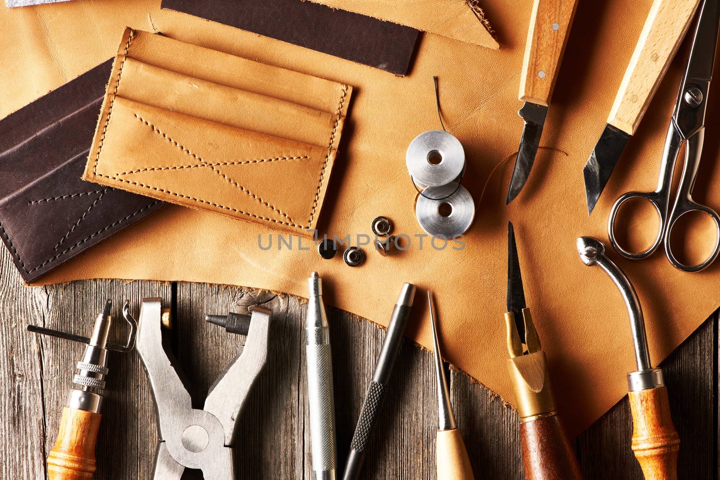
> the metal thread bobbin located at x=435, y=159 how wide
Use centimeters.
Edge to edge, the metal thread bobbin located at x=435, y=159 spans 2.4 centimetres.
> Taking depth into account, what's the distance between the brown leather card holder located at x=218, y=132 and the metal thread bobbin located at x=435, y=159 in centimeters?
The direct distance between the brown leather card holder located at x=218, y=132 and the metal thread bobbin located at x=435, y=159 works out to 9.2 centimetres.
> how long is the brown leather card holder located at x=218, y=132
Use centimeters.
The actual length of the brown leather card holder located at x=218, y=132 is close to 10.1 centimetres.
